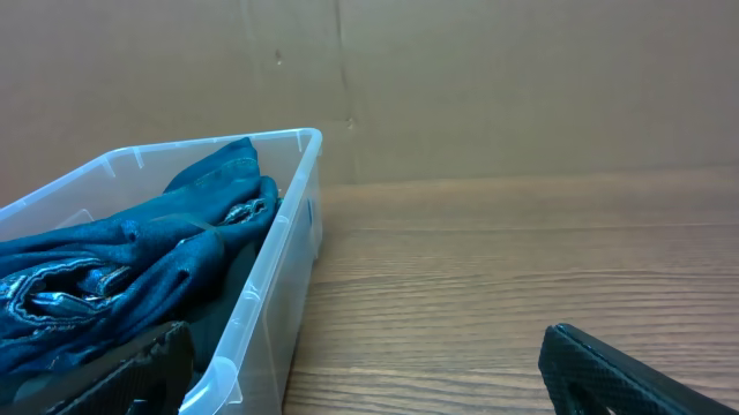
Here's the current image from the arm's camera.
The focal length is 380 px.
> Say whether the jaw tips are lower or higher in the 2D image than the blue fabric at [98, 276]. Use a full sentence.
In the 2D image, the jaw tips appear lower than the blue fabric at [98, 276].
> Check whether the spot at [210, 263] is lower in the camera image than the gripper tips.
No.
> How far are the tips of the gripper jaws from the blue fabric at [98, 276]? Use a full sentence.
The distance separating the blue fabric from the fingertips is 203 millimeters.
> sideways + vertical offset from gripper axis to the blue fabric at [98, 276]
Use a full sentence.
To line the gripper up with the blue fabric at [98, 276] in its own frame, it should move 160 millimeters left and 59 millimeters down.
